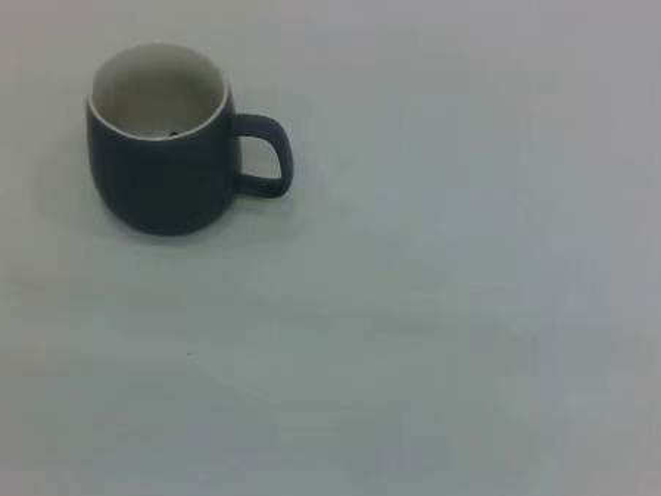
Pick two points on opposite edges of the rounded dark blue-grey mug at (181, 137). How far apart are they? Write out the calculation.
Real size ≈ 11.2 cm
Opposite edges: (145, 45), (214, 220)
Size in pixels = √((214 − 145)² + (220 − 45)²) = 188 px
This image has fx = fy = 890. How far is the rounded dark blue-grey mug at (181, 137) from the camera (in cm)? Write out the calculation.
Distance = focal length × real size ÷ size in pixels = 890 × 11.2 ÷ 188 = 53.0 cm
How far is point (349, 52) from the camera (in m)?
0.638
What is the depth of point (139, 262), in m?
0.553
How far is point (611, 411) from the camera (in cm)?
50.9
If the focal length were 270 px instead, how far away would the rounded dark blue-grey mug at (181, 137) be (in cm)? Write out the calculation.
Distance = focal length × real size ÷ size in pixels = 270 × 11.2 ÷ 188 = 16.1 cm
